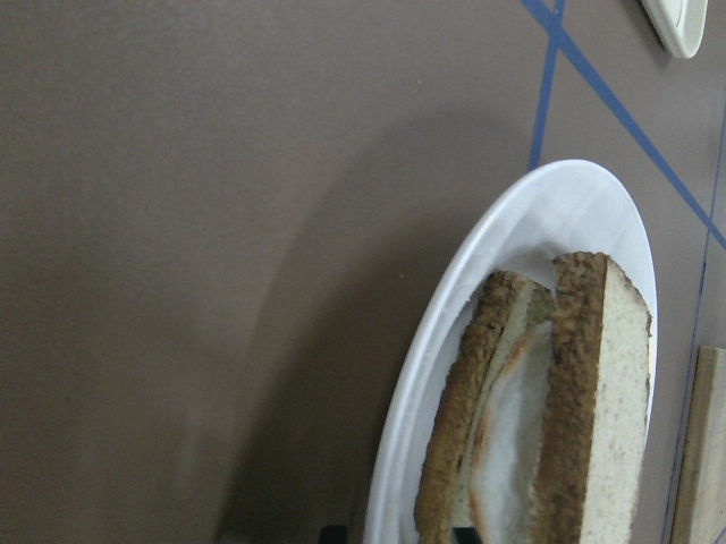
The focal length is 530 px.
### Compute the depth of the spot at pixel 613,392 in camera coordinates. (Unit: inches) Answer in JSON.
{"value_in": 7.3}

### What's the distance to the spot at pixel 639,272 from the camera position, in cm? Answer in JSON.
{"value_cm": 25.5}

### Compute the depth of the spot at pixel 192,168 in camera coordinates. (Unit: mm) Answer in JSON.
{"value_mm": 117}

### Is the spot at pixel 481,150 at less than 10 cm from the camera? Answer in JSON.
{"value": false}

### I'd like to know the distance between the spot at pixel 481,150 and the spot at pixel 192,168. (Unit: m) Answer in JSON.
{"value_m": 0.122}

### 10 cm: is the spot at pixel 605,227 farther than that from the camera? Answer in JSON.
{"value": true}

